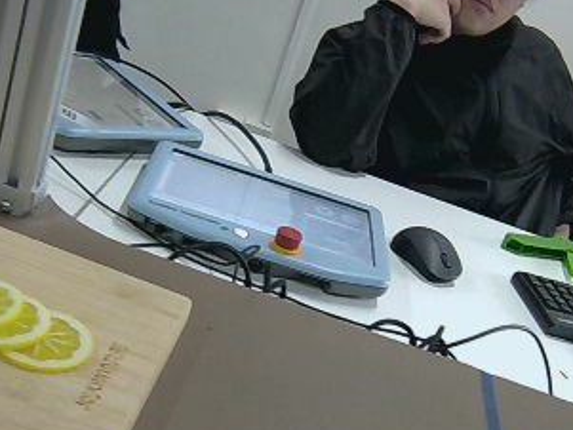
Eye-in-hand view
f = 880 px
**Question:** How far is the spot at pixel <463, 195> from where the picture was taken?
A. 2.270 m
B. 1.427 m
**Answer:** B

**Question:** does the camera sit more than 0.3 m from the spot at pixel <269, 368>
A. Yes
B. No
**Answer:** A

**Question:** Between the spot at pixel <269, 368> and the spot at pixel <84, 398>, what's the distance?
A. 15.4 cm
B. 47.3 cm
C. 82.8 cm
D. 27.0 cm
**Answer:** A

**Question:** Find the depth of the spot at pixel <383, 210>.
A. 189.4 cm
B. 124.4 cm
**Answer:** B

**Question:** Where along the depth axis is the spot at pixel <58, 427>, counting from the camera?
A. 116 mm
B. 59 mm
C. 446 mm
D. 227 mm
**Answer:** C

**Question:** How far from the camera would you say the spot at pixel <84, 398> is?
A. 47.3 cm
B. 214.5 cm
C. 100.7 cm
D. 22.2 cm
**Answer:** A

